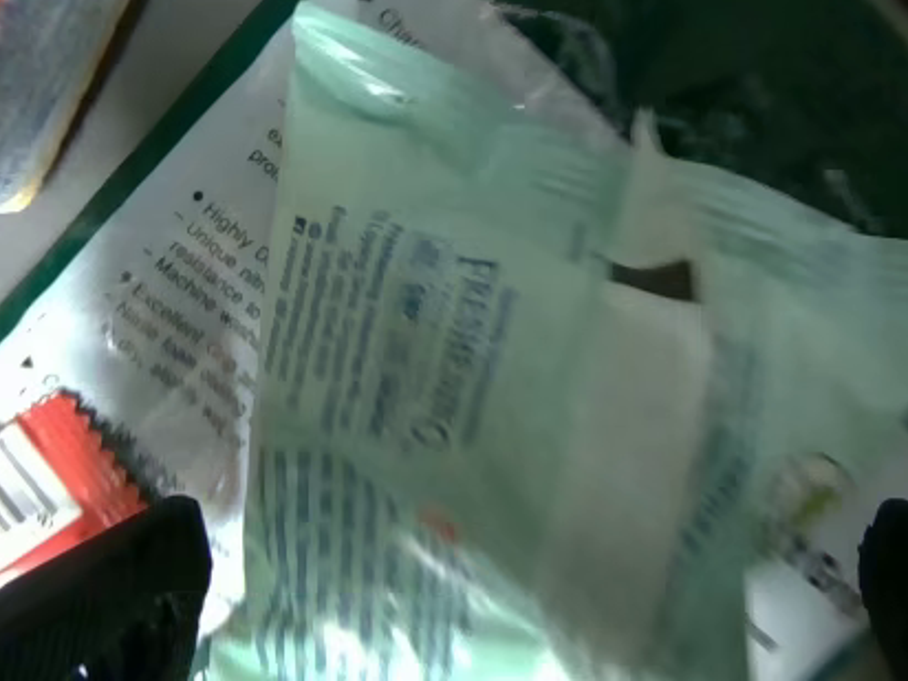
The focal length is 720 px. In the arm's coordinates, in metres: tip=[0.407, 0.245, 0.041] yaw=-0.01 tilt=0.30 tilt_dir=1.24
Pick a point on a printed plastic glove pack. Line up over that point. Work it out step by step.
Printed plastic glove pack: pixel (536, 419)
Going straight down, the gripper lands at: (518, 508)
Error right in the image ≈ 0.003 m
Error up in the image ≈ 0.012 m
Image right, in the arm's axes = (cos(yaw), sin(yaw)) = (cos(-0.01), sin(-0.01)) = (1.000, -0.010)
Image up, in the arm's axes = (-sin(yaw), cos(yaw)) = (0.010, 1.000)
Move = error right × image right + error up × image up = 0.003 × (1.000, -0.010) + 0.012 × (0.010, 1.000) = (0.003, 0.012) m
New position = tip + move = (0.407, 0.245) + (0.003, 0.012) = (0.410, 0.257) m
Length of the move = √(0.003² + 0.012²) = 0.012 m
Lined up before moving (within 0.02 m)? 0.012 < 0.02, so yes
